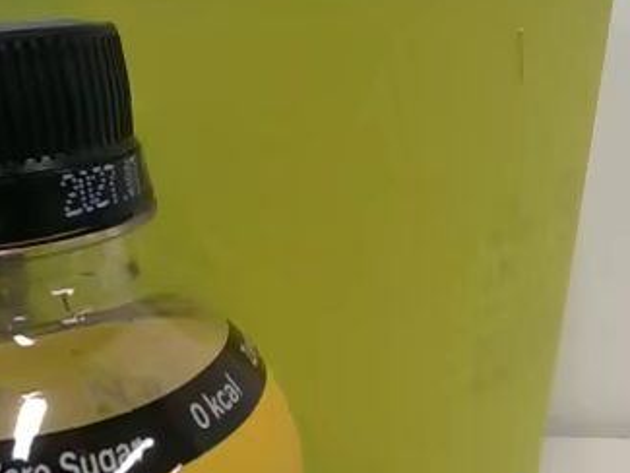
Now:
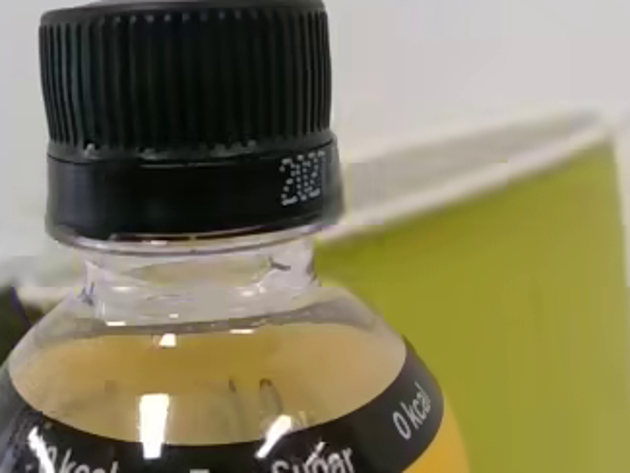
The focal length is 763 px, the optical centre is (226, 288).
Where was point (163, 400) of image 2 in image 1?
moved
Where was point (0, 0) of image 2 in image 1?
out of view
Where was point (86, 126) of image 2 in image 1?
on the gripper
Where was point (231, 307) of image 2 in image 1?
moved
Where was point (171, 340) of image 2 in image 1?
moved
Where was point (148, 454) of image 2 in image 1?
moved
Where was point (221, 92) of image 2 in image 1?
moved
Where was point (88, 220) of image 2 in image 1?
on the gripper
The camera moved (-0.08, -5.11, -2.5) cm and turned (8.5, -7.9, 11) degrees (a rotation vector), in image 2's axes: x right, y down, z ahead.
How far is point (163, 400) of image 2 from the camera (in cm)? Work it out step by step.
Match in image 1: it moved, so can't triangulate
Estimated depth ~ 8.6 cm
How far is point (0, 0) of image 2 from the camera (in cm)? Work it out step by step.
Match in image 1: out of view, so can't triangulate
Estimated depth ~ 37.8 cm
